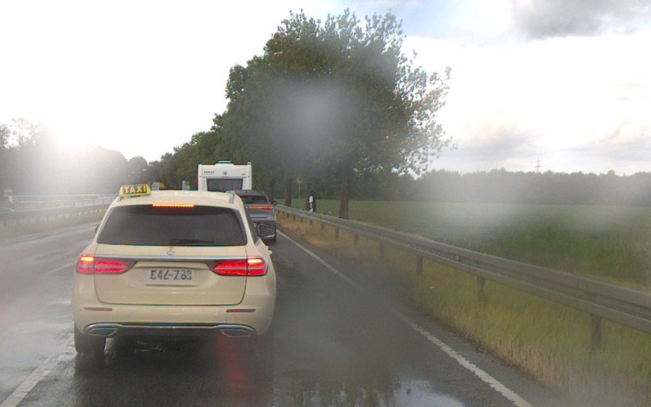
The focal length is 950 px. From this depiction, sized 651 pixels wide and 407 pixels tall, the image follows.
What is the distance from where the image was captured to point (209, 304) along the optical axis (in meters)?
7.76

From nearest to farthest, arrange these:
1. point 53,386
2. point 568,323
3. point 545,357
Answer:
point 53,386, point 545,357, point 568,323

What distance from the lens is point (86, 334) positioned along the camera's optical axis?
7.67 meters

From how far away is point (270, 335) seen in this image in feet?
26.4

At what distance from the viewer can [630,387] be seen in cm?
738

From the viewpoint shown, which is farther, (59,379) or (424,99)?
(424,99)

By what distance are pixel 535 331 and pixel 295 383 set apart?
3.05 m

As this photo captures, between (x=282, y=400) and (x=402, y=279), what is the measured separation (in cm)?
805

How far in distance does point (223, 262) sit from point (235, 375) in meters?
0.88

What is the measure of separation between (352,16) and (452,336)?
146 ft

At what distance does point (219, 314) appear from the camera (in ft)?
25.3

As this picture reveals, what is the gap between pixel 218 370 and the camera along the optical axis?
7755mm

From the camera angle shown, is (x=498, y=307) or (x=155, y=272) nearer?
(x=155, y=272)

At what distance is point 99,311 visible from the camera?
25.1 feet

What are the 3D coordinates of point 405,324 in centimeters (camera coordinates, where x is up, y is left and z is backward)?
(-134, -92, -1115)

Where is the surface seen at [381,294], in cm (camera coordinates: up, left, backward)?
(-129, -82, -1420)

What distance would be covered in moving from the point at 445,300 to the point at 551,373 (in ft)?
16.7

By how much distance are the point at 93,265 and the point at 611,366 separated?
4370 millimetres

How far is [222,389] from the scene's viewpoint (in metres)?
7.72

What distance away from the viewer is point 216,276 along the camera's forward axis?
25.5ft

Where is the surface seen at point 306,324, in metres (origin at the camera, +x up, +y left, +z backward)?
(-0.94, 0.16, -7.80)

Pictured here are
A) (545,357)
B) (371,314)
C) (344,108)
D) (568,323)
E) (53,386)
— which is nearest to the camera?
(53,386)

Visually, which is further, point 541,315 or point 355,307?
point 355,307
